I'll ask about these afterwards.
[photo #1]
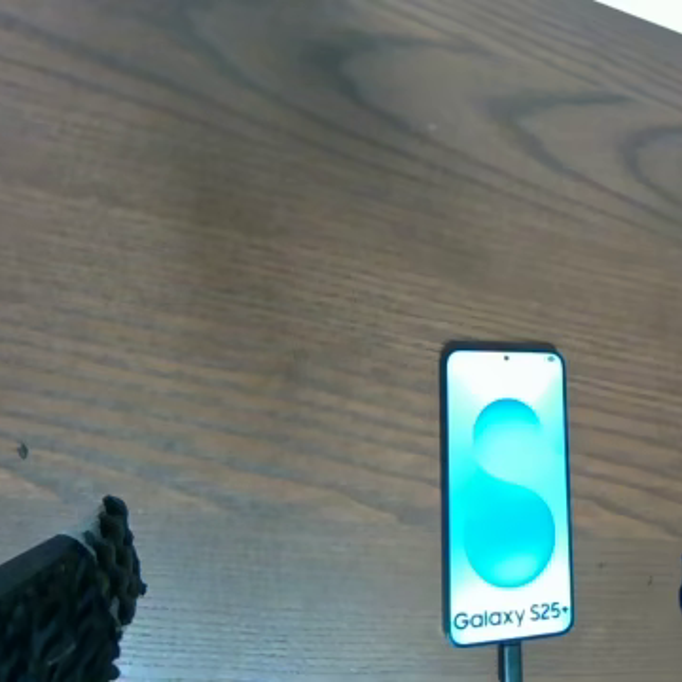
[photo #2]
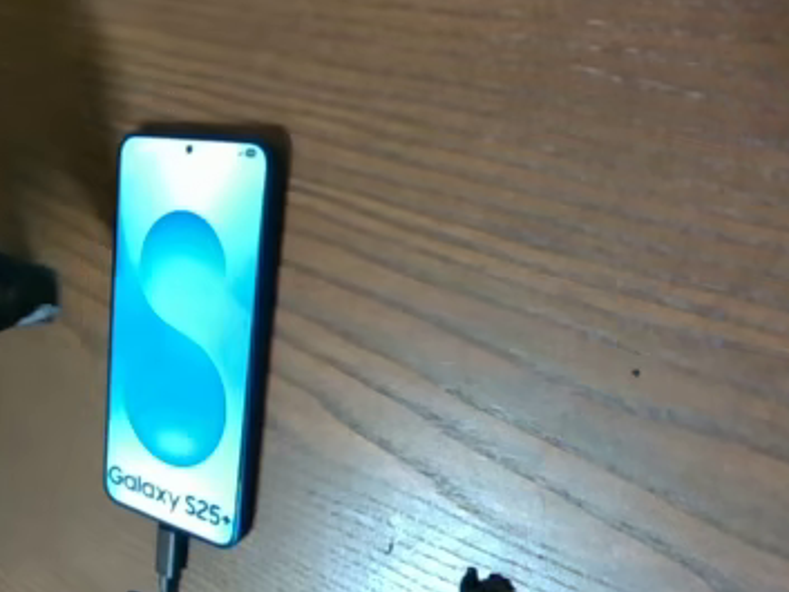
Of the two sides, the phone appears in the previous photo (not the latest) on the right.
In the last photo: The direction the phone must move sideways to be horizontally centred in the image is right.
